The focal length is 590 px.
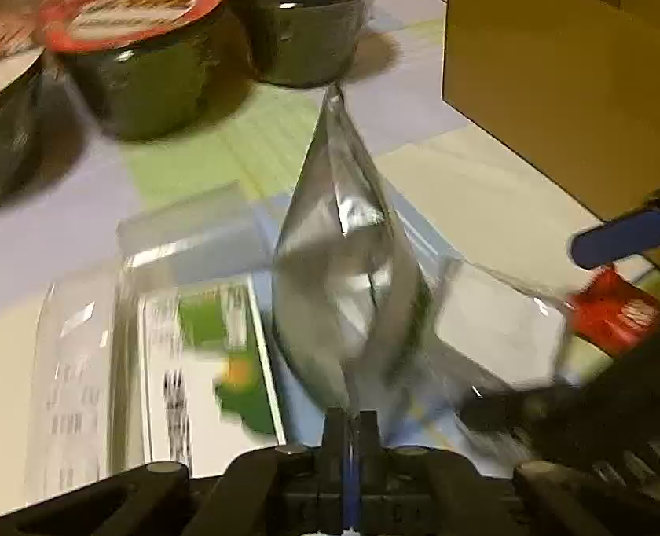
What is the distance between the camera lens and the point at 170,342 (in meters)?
0.239

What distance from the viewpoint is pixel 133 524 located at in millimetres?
73

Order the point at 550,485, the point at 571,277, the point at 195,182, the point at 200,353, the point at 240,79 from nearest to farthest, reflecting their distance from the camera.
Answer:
the point at 550,485
the point at 200,353
the point at 571,277
the point at 195,182
the point at 240,79

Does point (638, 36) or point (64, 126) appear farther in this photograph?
point (64, 126)

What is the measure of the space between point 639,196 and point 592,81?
69 mm

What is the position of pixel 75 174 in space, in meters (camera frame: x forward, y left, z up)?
(0.379, 0.177, 0.065)

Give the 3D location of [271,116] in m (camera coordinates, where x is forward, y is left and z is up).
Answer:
(0.416, 0.043, 0.110)

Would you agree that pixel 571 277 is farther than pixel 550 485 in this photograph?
Yes

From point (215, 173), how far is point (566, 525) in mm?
332

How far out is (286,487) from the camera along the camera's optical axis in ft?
0.324

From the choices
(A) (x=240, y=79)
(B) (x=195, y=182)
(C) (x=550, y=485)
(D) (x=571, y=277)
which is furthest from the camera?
(A) (x=240, y=79)

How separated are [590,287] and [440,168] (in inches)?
5.19

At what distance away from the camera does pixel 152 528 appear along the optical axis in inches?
3.00

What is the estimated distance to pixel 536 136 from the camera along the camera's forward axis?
35.1 cm

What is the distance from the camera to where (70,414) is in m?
0.224

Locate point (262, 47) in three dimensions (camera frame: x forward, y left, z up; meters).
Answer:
(0.415, 0.051, 0.164)

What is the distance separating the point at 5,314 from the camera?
29.1cm

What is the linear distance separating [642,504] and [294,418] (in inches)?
7.19

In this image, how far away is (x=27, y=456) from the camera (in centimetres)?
21.6

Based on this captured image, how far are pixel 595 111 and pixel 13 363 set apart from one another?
339mm

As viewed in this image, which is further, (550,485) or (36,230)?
(36,230)

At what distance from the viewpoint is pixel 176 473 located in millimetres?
90

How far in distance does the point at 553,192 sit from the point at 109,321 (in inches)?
10.48
